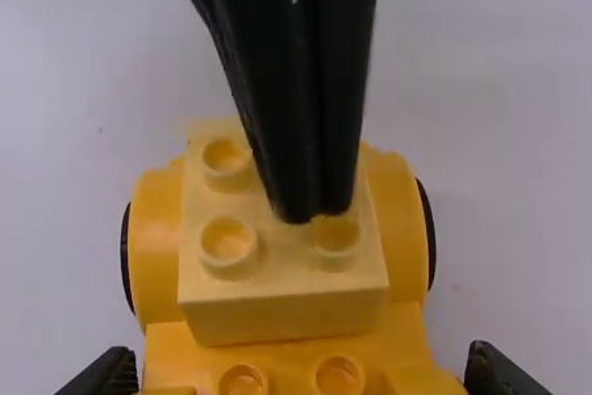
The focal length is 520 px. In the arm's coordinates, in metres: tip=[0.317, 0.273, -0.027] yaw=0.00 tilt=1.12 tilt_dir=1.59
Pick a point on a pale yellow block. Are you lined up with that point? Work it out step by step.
Pale yellow block: pixel (283, 311)
Spot straight below the gripper: (300, 375)
Error right in the picture ≈ -0.002 m
Error up in the picture ≈ 0.004 m
Picture right, in the arm's axes = (cos(yaw), sin(yaw)) = (cos(0.00), sin(0.00)) = (1.000, 0.000)
Picture up, in the arm's axes = (-sin(yaw), cos(yaw)) = (0.000, 1.000)
Move = error right × picture right + error up × picture up = -0.002 × (1.000, 0.000) + 0.004 × (0.000, 1.000) = (-0.002, 0.004) m
New position = tip + move = (0.317, 0.273) + (-0.002, 0.004) = (0.315, 0.277) m
Length of the move = √((-0.002)² + 0.004²) = 0.004 m
Lined up (within 0.02 m)? 0.004 < 0.02, so yes
